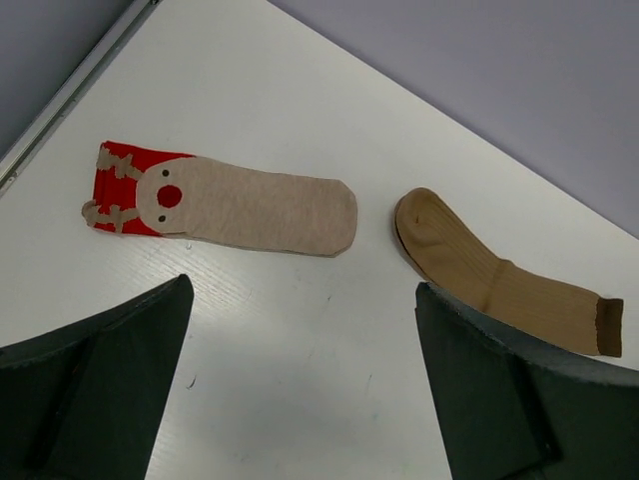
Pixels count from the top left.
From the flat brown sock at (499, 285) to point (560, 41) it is 240 mm.
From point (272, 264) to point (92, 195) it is 174 mm.
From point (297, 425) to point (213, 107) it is 318 mm.
